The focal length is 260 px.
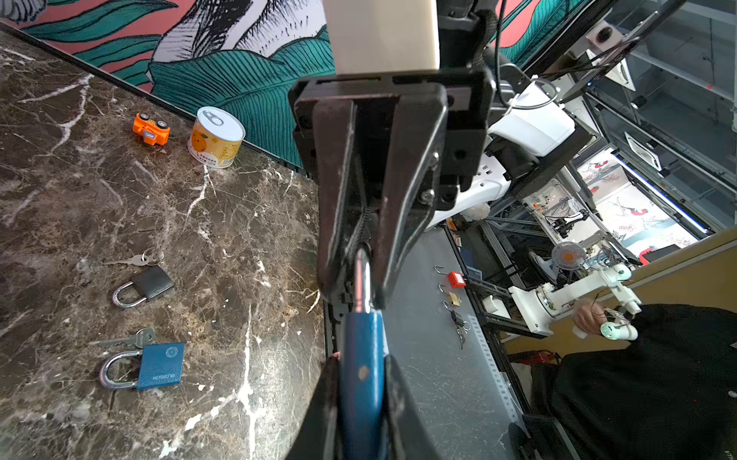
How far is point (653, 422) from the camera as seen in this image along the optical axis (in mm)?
649

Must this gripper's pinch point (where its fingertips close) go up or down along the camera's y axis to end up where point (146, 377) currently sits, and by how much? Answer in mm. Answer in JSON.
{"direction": "down", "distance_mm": 87}

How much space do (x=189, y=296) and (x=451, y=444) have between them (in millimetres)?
463

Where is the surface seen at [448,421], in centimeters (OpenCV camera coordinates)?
(15.5, 33.0, 45.7)

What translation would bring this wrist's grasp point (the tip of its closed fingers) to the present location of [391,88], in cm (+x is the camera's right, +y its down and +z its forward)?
(1.5, -10.7, 2.3)

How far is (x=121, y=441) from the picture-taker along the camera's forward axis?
223mm

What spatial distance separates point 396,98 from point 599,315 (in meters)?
0.995

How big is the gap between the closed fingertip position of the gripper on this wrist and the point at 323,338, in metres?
0.332

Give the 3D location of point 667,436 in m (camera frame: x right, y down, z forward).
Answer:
(0.736, 0.481, 0.620)

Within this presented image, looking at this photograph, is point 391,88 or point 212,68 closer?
point 391,88

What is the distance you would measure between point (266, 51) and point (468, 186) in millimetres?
508

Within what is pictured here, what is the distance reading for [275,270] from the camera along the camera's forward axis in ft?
1.360

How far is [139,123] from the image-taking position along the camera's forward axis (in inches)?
15.17

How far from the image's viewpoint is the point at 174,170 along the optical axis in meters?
0.404

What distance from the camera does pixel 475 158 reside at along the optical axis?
13.5 centimetres

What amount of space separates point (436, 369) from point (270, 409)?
0.336 metres

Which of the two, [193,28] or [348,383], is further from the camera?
[193,28]

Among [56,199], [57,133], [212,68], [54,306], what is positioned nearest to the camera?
[54,306]

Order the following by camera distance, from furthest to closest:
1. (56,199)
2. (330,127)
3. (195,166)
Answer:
1. (195,166)
2. (56,199)
3. (330,127)

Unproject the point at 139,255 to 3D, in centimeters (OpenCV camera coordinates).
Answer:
(-26.5, 3.8, 31.0)

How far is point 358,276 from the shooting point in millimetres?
85

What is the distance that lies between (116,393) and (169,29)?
20.56 inches

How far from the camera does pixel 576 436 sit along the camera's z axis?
726 millimetres

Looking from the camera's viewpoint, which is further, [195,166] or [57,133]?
[195,166]

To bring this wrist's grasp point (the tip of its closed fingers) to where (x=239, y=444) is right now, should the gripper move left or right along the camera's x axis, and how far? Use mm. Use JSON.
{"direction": "left", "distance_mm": 125}

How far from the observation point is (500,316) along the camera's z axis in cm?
80.2

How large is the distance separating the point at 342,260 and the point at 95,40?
2.136 ft
